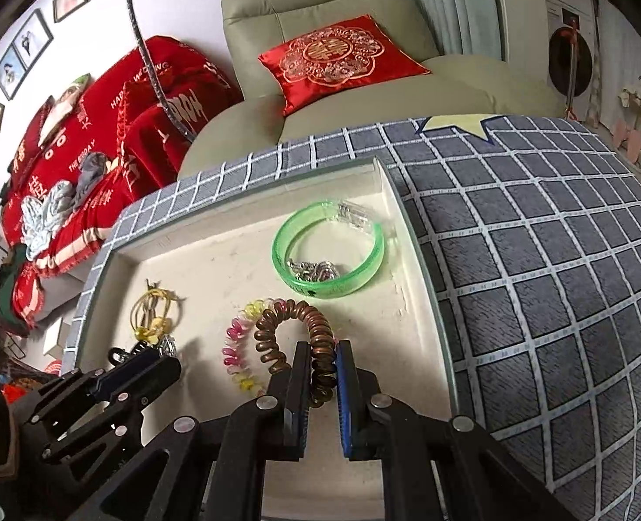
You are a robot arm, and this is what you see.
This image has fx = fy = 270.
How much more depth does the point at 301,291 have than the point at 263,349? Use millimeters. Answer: Around 28 mm deeper.
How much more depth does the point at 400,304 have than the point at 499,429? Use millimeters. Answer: Around 56 mm deeper.
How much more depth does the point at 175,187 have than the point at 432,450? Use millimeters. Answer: Around 277 mm deeper.
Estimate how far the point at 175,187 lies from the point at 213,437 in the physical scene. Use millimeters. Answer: Somewhere around 361 mm.
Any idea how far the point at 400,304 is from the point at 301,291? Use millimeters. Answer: Just about 60 mm.
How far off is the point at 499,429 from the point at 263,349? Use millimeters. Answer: Estimated: 133 mm.
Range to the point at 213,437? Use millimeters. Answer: It's roughly 60 mm from the lens.
